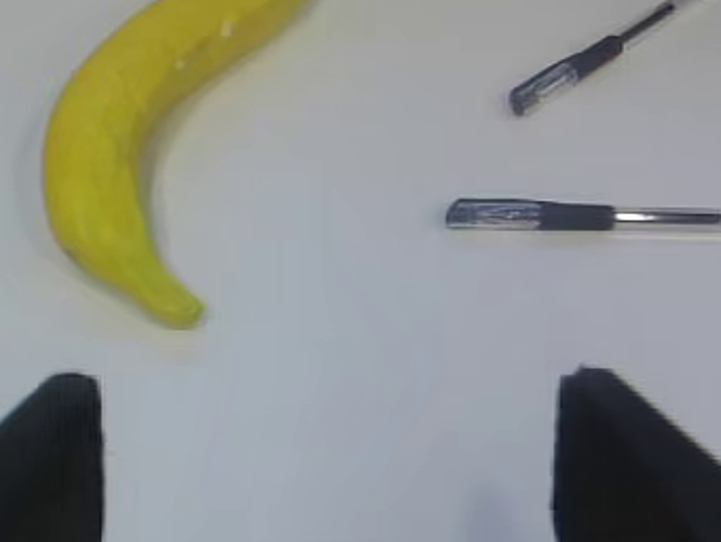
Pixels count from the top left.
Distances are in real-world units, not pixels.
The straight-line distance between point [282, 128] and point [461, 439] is 15 cm.
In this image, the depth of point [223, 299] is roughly 40 cm.
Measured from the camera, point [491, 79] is 47 cm away.
